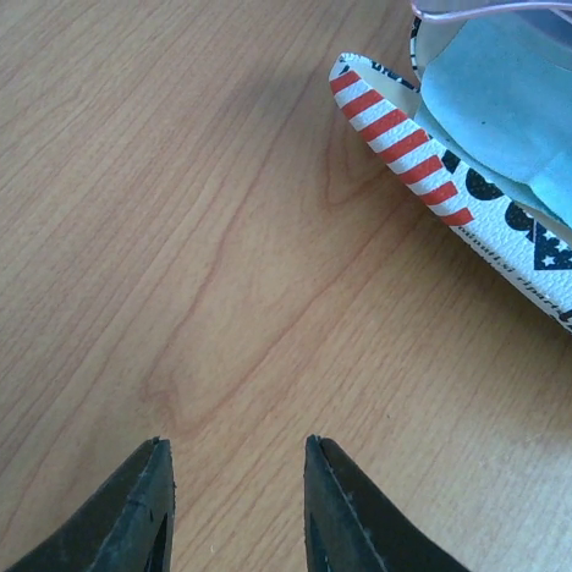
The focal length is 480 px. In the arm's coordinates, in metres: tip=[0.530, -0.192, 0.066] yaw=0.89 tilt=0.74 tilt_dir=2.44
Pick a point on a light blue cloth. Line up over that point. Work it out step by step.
Light blue cloth: pixel (546, 125)
Spot straight below the gripper: (235, 462)
Offset right in the image ≈ 0.098 m
Offset up in the image ≈ 0.101 m
Image right, in the arm's axes = (cos(yaw), sin(yaw)) = (cos(0.89), sin(0.89)) = (0.629, 0.777)
Image up, in the arm's axes = (-sin(yaw), cos(yaw)) = (-0.777, 0.629)
Move = offset right × image right + offset up × image up = 0.098 × (0.629, 0.777) + 0.101 × (-0.777, 0.629) = (-0.017, 0.140) m
Target = tip + move = (0.530, -0.192) + (-0.017, 0.140) = (0.513, -0.052) m
Distance to move = √((-0.017)² + 0.140²) = 0.141 m
Already lined up (within 0.02 m)? 0.141 ≥ 0.02, so no
